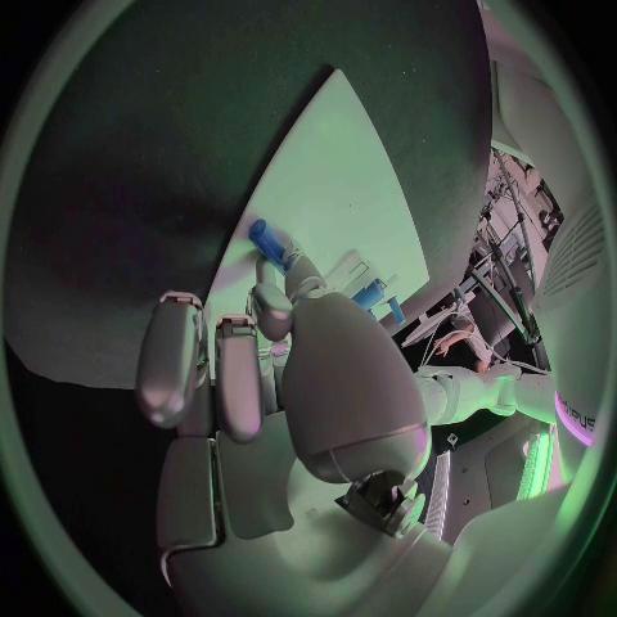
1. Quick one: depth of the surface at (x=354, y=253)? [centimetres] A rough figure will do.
I'd estimate 17 centimetres.
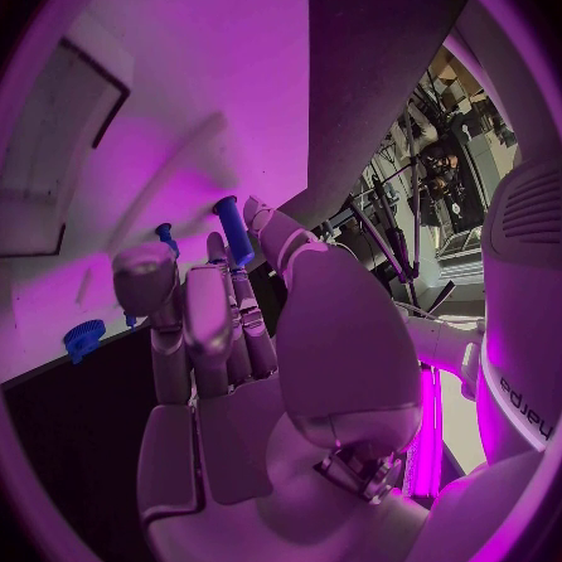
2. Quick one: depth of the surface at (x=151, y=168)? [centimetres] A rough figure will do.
I'd estimate 6 centimetres.
